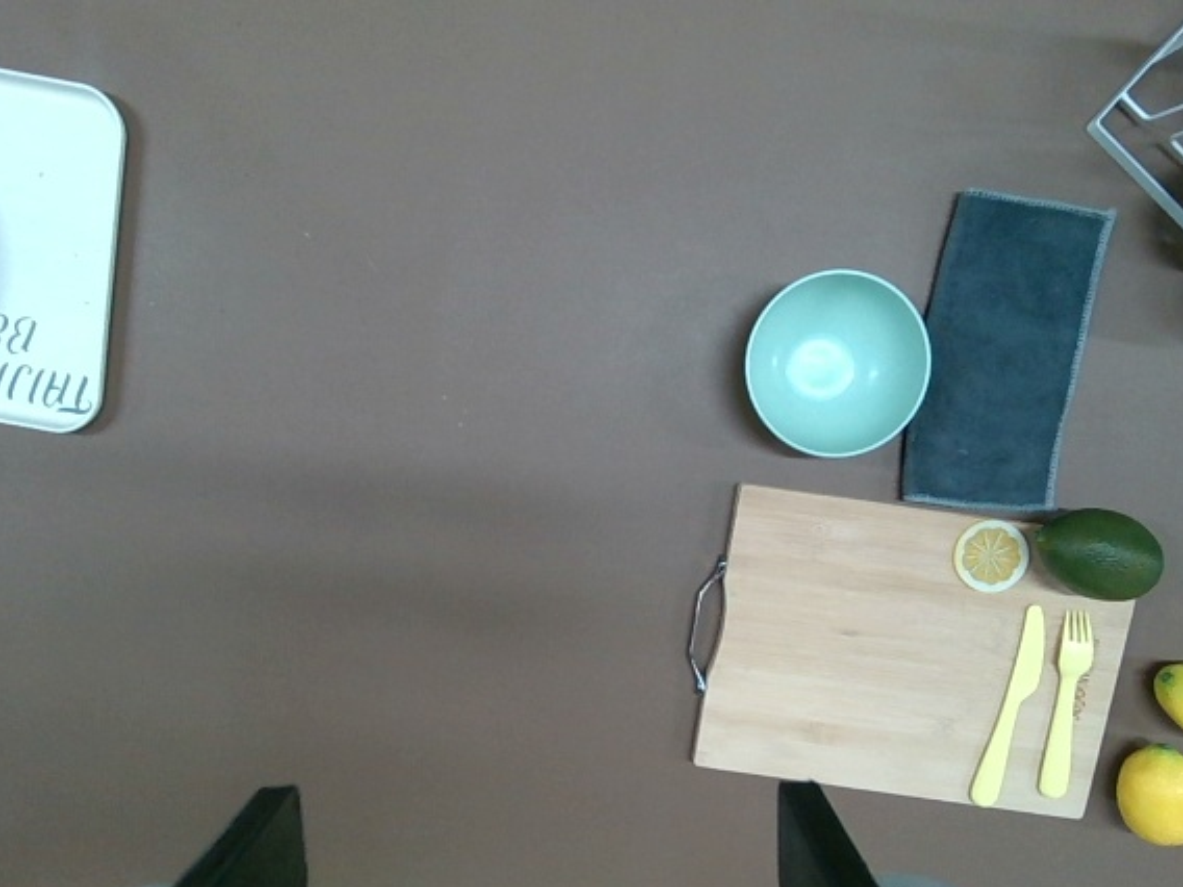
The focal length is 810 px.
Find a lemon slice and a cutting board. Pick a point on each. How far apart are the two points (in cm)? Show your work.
Lemon slice: pixel (992, 556), depth ~ 63.0 cm
Cutting board: pixel (857, 675), depth ~ 64.7 cm
Gap across the image ~ 14.0 cm
Depth gap = 64.7 - 63.0 = 1.7 cm
Straight-line distance = sqrt(gap across the image**2 + depth gap**2) = sqrt(14.0**2 + 1.7**2) = 14.1 cm
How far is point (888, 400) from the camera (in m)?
0.596
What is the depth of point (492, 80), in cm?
60.0
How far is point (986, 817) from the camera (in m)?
0.669
